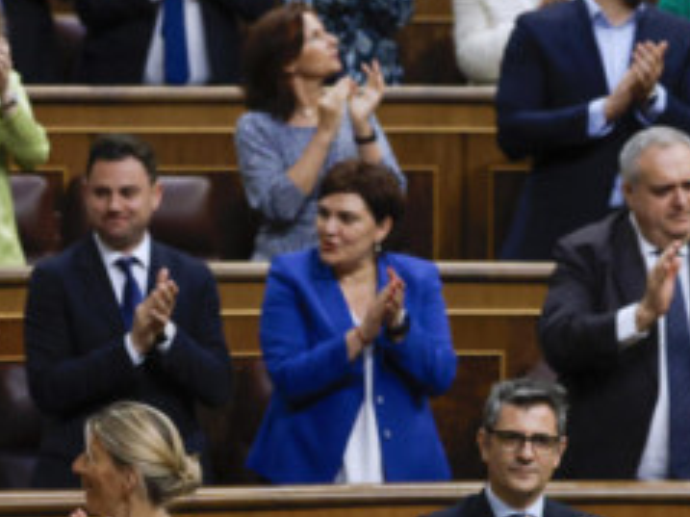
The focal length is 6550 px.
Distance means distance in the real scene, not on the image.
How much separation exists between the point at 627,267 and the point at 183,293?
2.63 feet

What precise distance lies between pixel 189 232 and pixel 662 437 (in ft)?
8.28

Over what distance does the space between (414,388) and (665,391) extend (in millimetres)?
458

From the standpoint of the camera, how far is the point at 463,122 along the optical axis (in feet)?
47.9

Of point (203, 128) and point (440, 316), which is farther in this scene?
point (203, 128)

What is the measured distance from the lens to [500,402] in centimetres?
1015

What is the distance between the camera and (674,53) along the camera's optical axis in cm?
1364

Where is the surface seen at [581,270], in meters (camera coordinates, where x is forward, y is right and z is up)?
(11.79, 0.43, -0.02)

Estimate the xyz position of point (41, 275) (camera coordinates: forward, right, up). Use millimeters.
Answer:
(11754, -544, -31)

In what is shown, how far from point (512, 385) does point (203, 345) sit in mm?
1610

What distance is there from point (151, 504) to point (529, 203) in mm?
4383

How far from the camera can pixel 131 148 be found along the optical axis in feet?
38.9

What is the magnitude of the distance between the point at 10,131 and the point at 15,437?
2.86ft

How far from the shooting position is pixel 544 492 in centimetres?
1074

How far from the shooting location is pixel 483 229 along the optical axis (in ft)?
48.2

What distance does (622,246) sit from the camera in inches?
465

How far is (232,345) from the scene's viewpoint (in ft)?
42.0

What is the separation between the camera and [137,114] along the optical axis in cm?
1447

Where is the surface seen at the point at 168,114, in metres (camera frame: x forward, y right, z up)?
(14.50, -0.39, 0.32)
